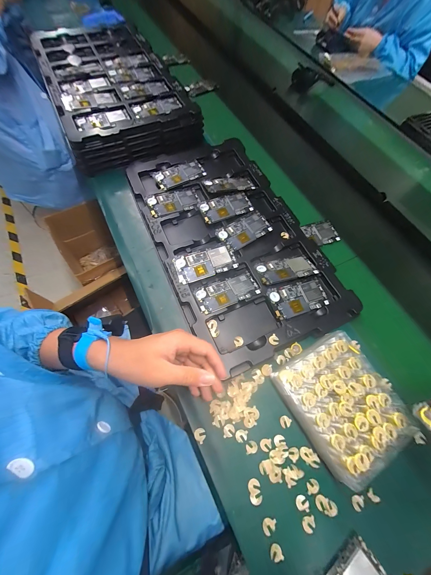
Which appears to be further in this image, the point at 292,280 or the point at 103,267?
the point at 103,267

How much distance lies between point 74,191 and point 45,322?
0.93 meters

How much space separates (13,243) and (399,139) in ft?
6.10

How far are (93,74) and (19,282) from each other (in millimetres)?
1058

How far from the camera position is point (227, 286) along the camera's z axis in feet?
1.50

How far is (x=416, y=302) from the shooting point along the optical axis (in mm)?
615

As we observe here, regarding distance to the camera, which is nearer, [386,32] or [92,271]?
[92,271]

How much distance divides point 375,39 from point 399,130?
57.0cm

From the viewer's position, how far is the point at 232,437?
359mm

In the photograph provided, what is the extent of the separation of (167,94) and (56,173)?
0.62 metres

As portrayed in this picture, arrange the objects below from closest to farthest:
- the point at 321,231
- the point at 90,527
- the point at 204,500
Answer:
the point at 90,527, the point at 204,500, the point at 321,231

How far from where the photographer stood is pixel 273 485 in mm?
337

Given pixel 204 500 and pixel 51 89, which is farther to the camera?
pixel 51 89

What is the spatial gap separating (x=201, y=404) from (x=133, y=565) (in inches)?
7.18

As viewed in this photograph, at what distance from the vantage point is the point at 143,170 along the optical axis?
0.57 metres

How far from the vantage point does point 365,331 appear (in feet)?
1.61

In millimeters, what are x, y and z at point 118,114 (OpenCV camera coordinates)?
(-250, -447, 580)

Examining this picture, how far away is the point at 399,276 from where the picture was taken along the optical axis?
64.1 centimetres

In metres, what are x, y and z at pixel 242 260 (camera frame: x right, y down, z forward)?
(0.059, -0.058, 0.480)

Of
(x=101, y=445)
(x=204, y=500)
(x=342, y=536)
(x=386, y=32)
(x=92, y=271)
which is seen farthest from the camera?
(x=386, y=32)

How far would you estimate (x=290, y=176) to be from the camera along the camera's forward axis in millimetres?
1121

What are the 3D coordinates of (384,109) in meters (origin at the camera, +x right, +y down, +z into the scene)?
(0.852, -0.898, 1.131)

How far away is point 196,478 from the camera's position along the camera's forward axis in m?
0.47
